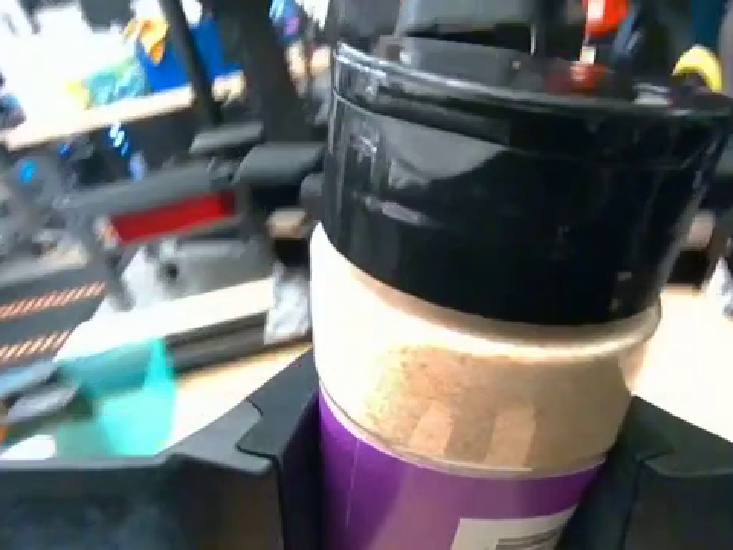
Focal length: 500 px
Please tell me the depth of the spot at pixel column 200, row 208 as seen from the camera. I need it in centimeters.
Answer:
213.4 centimeters
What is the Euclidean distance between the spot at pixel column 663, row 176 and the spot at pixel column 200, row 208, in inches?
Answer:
87.8 inches
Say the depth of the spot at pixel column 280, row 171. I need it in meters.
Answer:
0.196 meters
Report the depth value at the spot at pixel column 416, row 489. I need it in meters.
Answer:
0.063 meters
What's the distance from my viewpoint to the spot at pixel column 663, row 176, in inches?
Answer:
1.9 inches
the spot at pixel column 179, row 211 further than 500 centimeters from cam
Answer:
no
